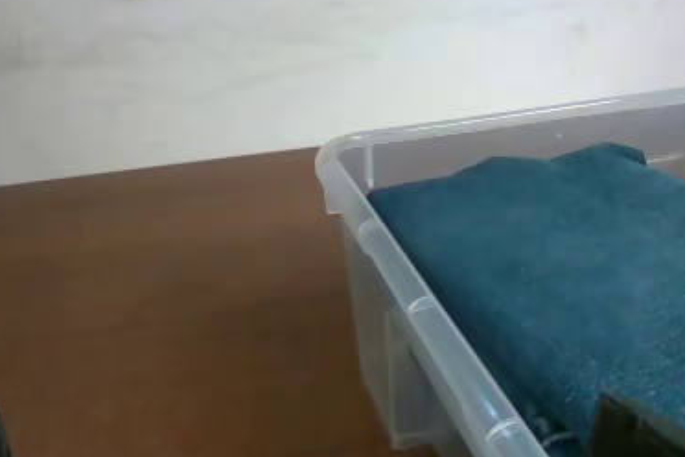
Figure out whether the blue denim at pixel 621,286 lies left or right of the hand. Right
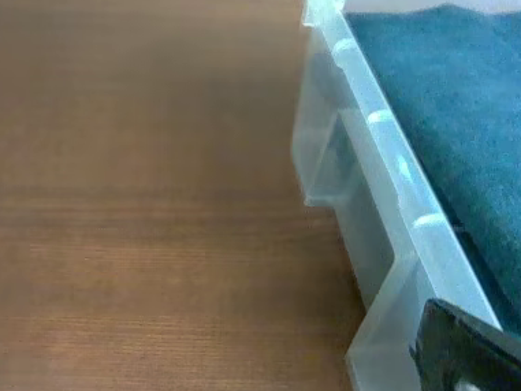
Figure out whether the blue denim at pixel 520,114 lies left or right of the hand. Right
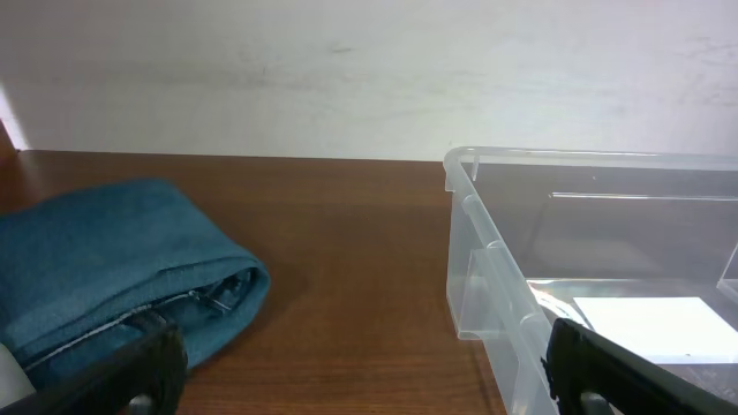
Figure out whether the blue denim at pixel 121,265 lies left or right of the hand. Left
